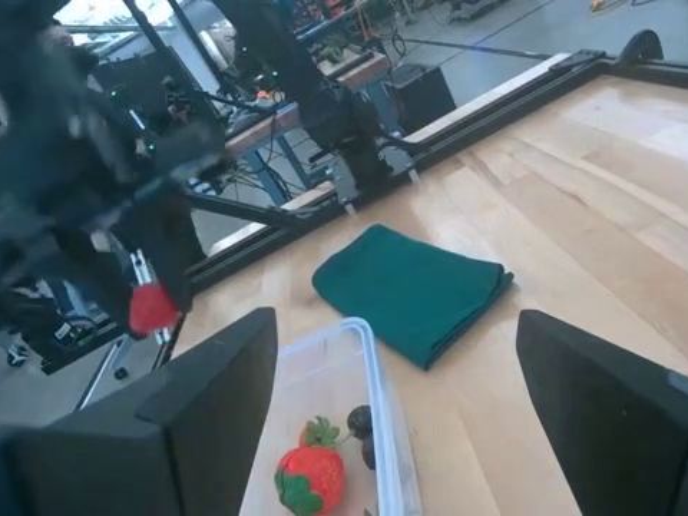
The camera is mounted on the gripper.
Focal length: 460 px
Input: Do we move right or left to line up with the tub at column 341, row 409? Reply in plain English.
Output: Easy: left.
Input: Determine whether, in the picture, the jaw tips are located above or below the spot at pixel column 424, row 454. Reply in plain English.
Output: The jaw tips appear above the spot at pixel column 424, row 454 in the picture.
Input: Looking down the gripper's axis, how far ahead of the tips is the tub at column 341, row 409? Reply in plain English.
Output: About 214 mm.
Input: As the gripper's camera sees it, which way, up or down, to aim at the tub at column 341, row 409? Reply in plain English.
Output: It's down.
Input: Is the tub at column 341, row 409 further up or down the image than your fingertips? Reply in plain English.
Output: The tub at column 341, row 409 is further down in the image.
